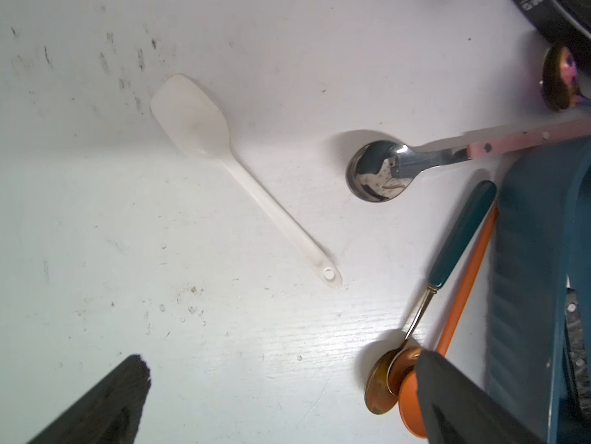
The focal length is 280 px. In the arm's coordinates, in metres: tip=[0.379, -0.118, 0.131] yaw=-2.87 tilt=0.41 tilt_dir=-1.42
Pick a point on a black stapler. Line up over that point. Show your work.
Black stapler: pixel (590, 17)
Where the gripper would land: (278, 268)
Gap right in the picture ≈ 0.203 m
Gap up in the picture ≈ 0.157 m
Picture right, in the arm's axes = (cos(yaw), sin(yaw)) = (cos(-2.87), sin(-2.87)) = (-0.963, -0.268)
Picture up, in the arm's axes = (-sin(yaw), cos(yaw)) = (0.268, -0.963)
Move = gap right × picture right + gap up × picture up = 0.203 × (-0.963, -0.268) + 0.157 × (0.268, -0.963) = (-0.153, -0.206) m
Target = tip + move = (0.379, -0.118) + (-0.153, -0.206) = (0.226, -0.324) m
Distance to move = √((-0.153)² + (-0.206)²) = 0.257 m
Lined up already (within 0.02 m)? 0.257 ≥ 0.02, so no
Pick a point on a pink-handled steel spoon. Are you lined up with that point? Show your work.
Pink-handled steel spoon: pixel (383, 169)
Where the gripper would land: (278, 268)
Gap right in the picture ≈ 0.069 m
Gap up in the picture ≈ 0.068 m
Picture right, in the arm's axes = (cos(yaw), sin(yaw)) = (cos(-2.87), sin(-2.87)) = (-0.963, -0.268)
Picture up, in the arm's axes = (-sin(yaw), cos(yaw)) = (0.268, -0.963)
Move = gap right × picture right + gap up × picture up = 0.069 × (-0.963, -0.268) + 0.068 × (0.268, -0.963) = (-0.048, -0.084) m
Target = tip + move = (0.379, -0.118) + (-0.048, -0.084) = (0.331, -0.202) m
Distance to move = √((-0.048)² + (-0.084)²) = 0.097 m
Lined up (within 0.02 m)? 0.097 ≥ 0.02, so no
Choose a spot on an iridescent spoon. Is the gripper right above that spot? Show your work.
Iridescent spoon: pixel (559, 78)
Where the gripper would land: (278, 268)
Gap right in the picture ≈ 0.198 m
Gap up in the picture ≈ 0.127 m
Picture right, in the arm's axes = (cos(yaw), sin(yaw)) = (cos(-2.87), sin(-2.87)) = (-0.963, -0.268)
Picture up, in the arm's axes = (-sin(yaw), cos(yaw)) = (0.268, -0.963)
Move = gap right × picture right + gap up × picture up = 0.198 × (-0.963, -0.268) + 0.127 × (0.268, -0.963) = (-0.157, -0.175) m
Target = tip + move = (0.379, -0.118) + (-0.157, -0.175) = (0.222, -0.293) m
Distance to move = √((-0.157)² + (-0.175)²) = 0.235 m
Lined up (within 0.02 m)? 0.235 ≥ 0.02, so no
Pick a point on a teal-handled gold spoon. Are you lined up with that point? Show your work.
Teal-handled gold spoon: pixel (455, 238)
Where the gripper would land: (278, 268)
Gap right in the picture ≈ 0.132 m
Gap up in the picture ≈ 0.020 m
Picture right, in the arm's axes = (cos(yaw), sin(yaw)) = (cos(-2.87), sin(-2.87)) = (-0.963, -0.268)
Picture up, in the arm's axes = (-sin(yaw), cos(yaw)) = (0.268, -0.963)
Move = gap right × picture right + gap up × picture up = 0.132 × (-0.963, -0.268) + 0.020 × (0.268, -0.963) = (-0.122, -0.055) m
Target = tip + move = (0.379, -0.118) + (-0.122, -0.055) = (0.257, -0.173) m
Distance to move = √((-0.122)² + (-0.055)²) = 0.134 m
Lined up (within 0.02 m)? 0.134 ≥ 0.02, so no
